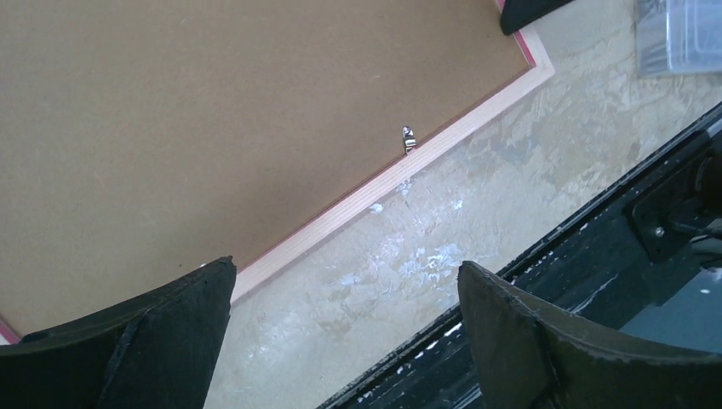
(1) Depth-wise, which is further back, pixel <615, 244> or pixel <28, 77>?
Solution: Pixel <615, 244>
(2) Give the depth of pixel <1, 232> relative to the camera. A rough figure will do. Say it as you would aloud.
Solution: Two hundred twenty-eight millimetres
(3) Need depth of pixel <335, 219> from the camera. A rough figure will do. Say it as you would aloud.
Solution: Two hundred seventy-two millimetres
(4) How far off is pixel <530, 326> from whoever took this picture? A rough figure will do. Say it as you would aloud.
Solution: Eighty-seven millimetres
(5) Compute the depth of pixel <423, 17> in camera coordinates. A rough figure will do. Say it as you would aloud.
Solution: Two hundred eighty-four millimetres
(6) Depth reading at pixel <381, 208>? A rough figure will do. Say it as you would aloud.
Solution: Two hundred eighty-eight millimetres
